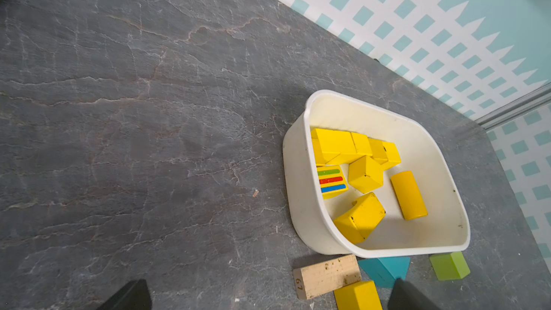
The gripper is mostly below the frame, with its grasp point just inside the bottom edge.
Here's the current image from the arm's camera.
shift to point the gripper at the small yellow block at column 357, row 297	8.3 centimetres to the right and 12.6 centimetres down
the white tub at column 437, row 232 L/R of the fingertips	right
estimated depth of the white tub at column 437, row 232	32.6 centimetres
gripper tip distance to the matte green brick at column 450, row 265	34.8 centimetres
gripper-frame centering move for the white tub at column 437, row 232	22.1 centimetres to the right and 14.5 centimetres down
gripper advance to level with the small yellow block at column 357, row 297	8.8 centimetres
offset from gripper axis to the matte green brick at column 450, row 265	24.1 centimetres to the right and 18.5 centimetres down
